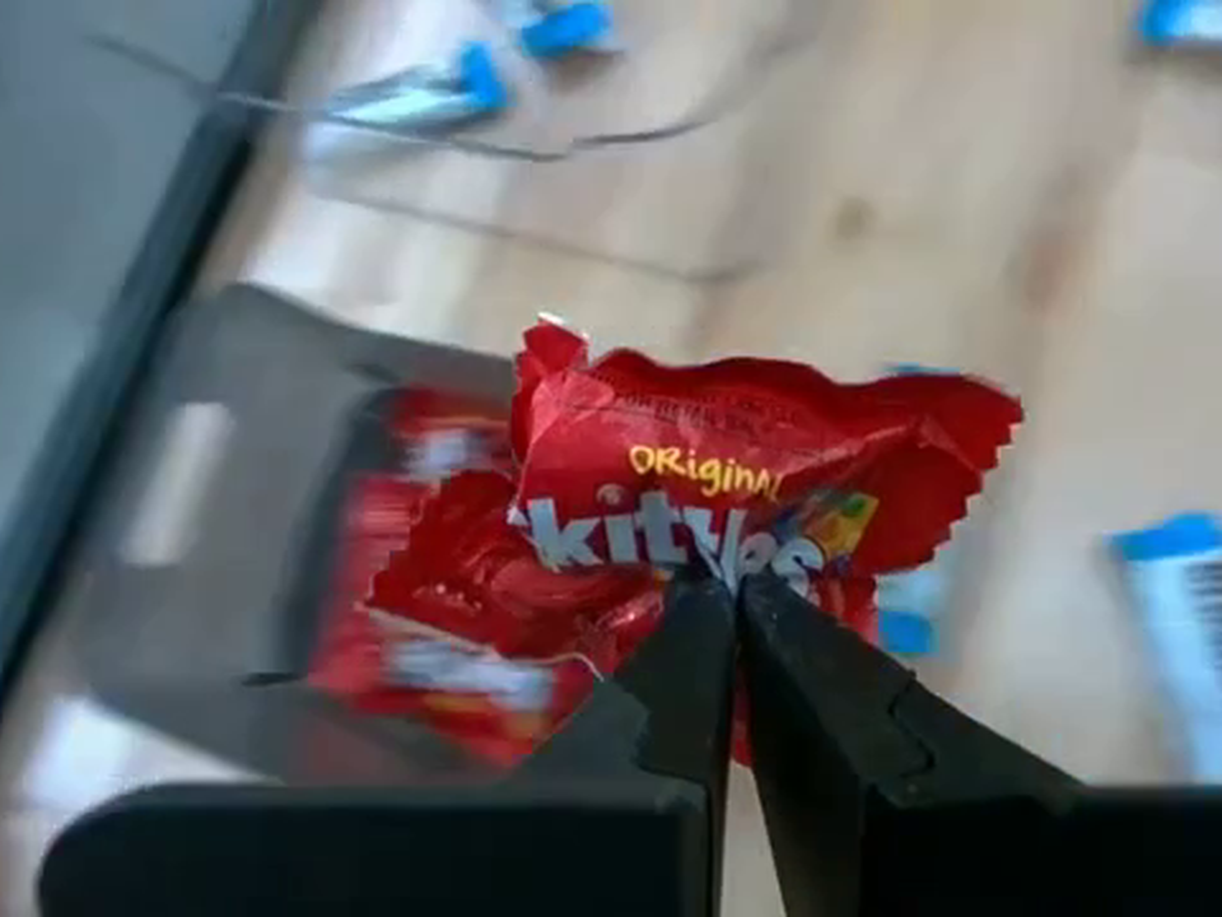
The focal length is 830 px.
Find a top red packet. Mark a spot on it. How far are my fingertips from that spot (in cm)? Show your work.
Where the fingertips would meet: pixel (737, 610), depth ≈ 11.0 cm
Top red packet: pixel (742, 467), depth ≈ 10.6 cm
Forward = object depth - fingertip depth = 10.6 - 11.0 = -0.4 cm
Right of the fingertips ≈ 0.0 cm
Down from the fingertips ≈ -1.9 cm
Straight-line distance = sqrt(forward^2 + right^2 + down^2) = sqrt((-0.4)^2 + 0.0^2 + (-1.9)^2) = 1.9 cm
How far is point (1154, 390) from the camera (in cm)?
26.7
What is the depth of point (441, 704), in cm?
27.9
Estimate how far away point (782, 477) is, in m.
0.11
